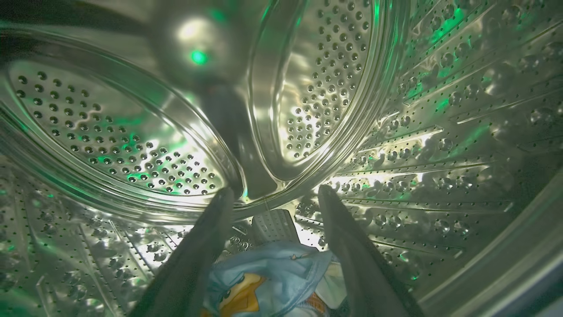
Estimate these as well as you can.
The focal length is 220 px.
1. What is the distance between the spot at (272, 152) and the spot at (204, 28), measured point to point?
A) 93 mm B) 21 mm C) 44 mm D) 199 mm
D
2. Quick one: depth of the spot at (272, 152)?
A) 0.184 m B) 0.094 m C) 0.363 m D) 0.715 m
C
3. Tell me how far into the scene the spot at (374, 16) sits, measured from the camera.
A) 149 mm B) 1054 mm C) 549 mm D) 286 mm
D
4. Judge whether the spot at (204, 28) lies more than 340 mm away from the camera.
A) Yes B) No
B
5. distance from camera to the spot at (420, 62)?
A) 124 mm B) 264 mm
B
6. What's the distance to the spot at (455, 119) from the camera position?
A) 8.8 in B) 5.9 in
A
